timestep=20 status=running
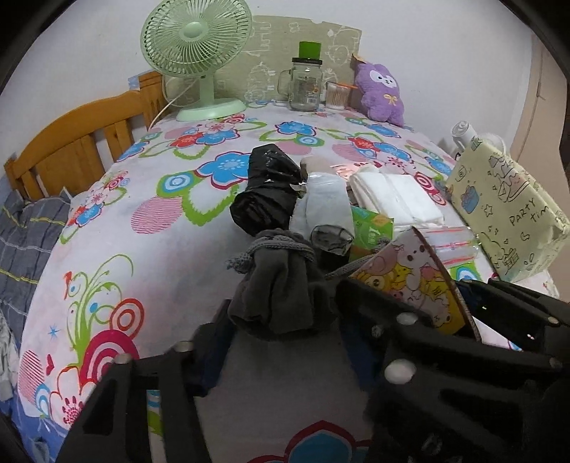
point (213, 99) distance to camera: 40.9 centimetres
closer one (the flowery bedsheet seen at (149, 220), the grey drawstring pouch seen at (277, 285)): The grey drawstring pouch
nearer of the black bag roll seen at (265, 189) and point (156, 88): The black bag roll seen at (265, 189)
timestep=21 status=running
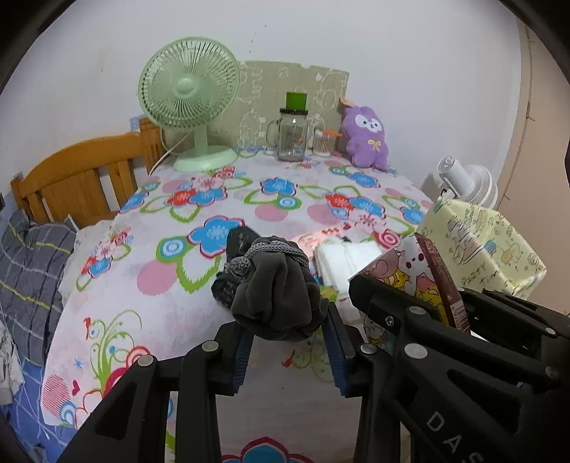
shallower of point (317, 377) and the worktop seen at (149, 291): Point (317, 377)
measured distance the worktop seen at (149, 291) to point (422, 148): 95.3 centimetres
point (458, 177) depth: 59.0 centimetres
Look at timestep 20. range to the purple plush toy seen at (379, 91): 43.2 centimetres
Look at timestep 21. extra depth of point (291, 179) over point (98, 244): 19.1 centimetres
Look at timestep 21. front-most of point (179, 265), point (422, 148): Point (179, 265)
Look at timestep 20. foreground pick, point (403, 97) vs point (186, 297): Point (186, 297)
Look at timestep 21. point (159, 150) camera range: 53.3 centimetres
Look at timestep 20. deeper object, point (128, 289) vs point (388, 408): Point (128, 289)
